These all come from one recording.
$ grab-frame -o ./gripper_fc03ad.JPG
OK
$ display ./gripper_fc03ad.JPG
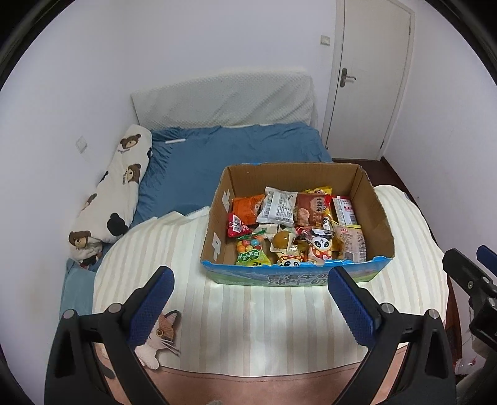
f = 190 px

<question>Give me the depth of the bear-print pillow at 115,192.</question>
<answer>861 millimetres or so.</answer>
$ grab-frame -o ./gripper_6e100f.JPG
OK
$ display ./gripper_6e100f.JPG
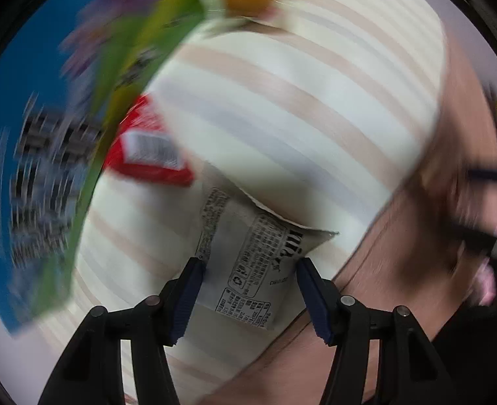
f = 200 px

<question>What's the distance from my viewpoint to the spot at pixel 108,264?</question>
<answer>Roughly 119 millimetres.</answer>
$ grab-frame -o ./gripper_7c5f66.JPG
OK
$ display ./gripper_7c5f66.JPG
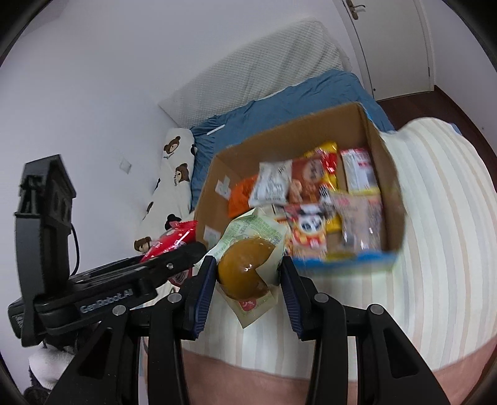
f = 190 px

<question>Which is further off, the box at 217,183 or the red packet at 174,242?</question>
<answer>The box is the farther one.</answer>
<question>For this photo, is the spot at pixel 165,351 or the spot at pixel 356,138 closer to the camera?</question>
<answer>It's the spot at pixel 165,351.</answer>
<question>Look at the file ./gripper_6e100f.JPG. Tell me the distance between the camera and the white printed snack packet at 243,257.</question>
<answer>Depth: 112 millimetres.</answer>
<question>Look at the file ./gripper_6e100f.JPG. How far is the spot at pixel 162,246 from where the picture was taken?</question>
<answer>It's about 120 millimetres away.</answer>
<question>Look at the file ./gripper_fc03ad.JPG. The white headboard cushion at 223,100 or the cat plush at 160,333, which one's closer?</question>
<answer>Going with the cat plush.</answer>
